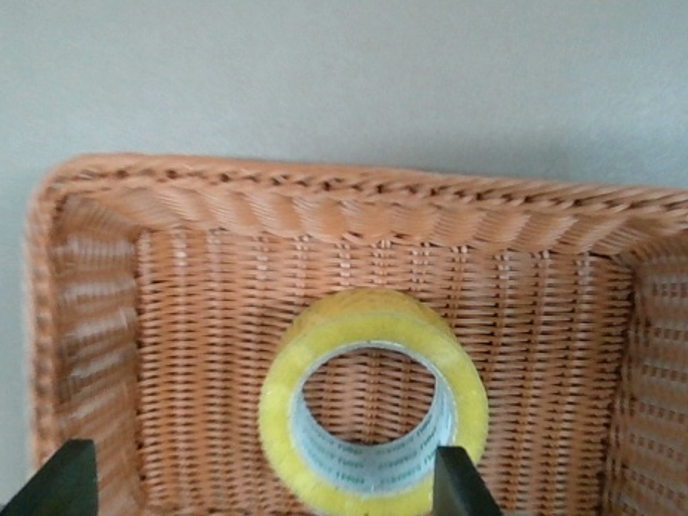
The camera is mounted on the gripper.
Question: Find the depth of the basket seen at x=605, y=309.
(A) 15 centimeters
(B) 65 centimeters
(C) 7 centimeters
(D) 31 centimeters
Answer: (D) 31 centimeters

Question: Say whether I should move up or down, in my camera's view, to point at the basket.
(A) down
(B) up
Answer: (B) up

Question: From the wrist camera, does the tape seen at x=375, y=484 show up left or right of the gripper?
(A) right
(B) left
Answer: (A) right

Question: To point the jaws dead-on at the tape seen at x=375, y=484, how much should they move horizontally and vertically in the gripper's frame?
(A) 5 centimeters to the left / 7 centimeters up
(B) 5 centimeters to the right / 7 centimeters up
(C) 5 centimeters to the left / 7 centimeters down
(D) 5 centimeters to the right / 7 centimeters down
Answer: (D) 5 centimeters to the right / 7 centimeters down

